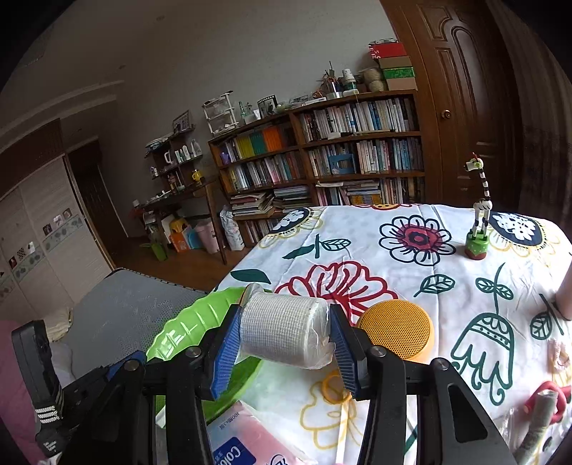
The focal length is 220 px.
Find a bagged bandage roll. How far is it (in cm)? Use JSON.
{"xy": [282, 328], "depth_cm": 10.0}
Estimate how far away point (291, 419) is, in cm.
17.9
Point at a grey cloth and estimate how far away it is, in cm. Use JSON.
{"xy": [120, 317], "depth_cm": 96.5}
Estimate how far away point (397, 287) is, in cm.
28.2
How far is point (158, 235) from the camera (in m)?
2.593
